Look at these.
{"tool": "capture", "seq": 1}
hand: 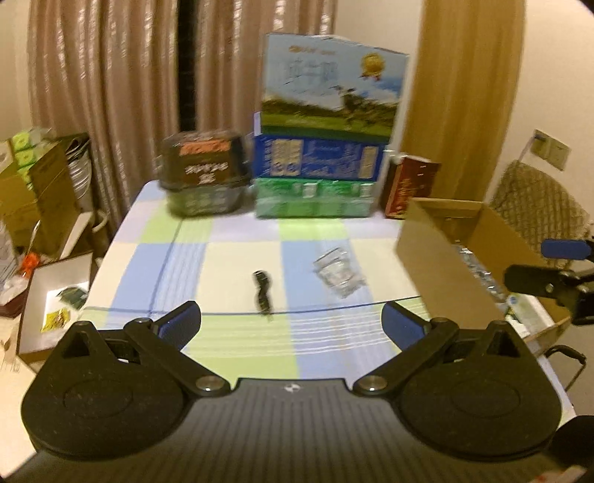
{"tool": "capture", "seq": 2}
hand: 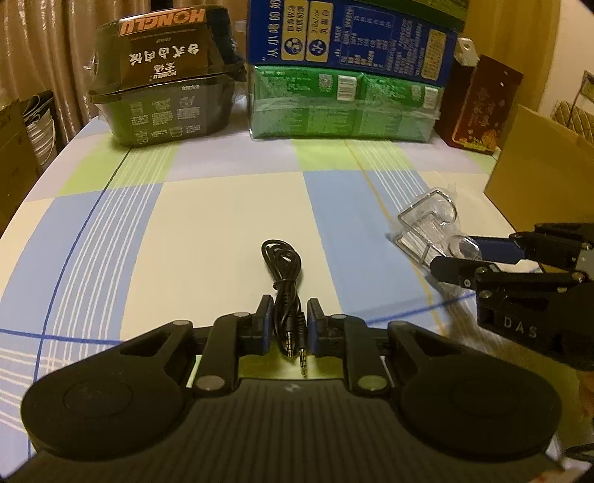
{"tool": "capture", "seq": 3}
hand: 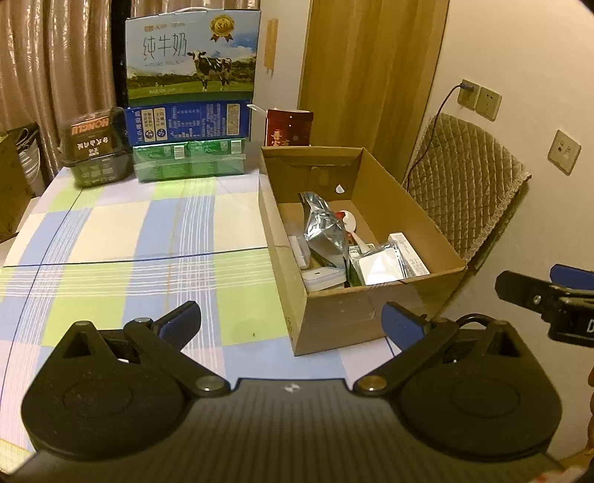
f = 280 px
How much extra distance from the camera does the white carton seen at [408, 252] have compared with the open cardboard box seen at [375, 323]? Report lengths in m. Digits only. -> 0.073
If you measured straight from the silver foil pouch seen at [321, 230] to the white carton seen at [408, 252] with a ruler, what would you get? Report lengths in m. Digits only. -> 0.137
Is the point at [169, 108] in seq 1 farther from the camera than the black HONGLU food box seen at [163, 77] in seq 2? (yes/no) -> yes
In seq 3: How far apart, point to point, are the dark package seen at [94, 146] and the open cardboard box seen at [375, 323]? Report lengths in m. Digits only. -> 0.649
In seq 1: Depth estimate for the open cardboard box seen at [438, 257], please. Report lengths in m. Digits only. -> 0.393
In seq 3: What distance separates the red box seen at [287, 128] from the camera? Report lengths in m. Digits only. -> 0.565
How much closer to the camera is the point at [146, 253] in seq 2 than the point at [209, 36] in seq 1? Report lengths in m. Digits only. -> 0.893
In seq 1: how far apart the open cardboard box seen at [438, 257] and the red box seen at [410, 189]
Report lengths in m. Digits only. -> 0.242
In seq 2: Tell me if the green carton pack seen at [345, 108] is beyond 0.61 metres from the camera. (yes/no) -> no
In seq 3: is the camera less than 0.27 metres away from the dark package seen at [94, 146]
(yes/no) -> no
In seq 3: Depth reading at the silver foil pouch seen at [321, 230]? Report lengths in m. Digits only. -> 0.428
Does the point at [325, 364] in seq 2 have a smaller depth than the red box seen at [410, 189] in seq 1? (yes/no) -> yes
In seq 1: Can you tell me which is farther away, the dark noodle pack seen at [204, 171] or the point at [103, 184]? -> point at [103, 184]
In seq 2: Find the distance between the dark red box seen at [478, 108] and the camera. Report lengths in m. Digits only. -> 0.316
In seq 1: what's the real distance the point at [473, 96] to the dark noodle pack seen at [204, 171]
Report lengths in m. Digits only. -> 0.859
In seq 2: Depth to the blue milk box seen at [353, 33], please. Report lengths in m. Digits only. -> 0.250
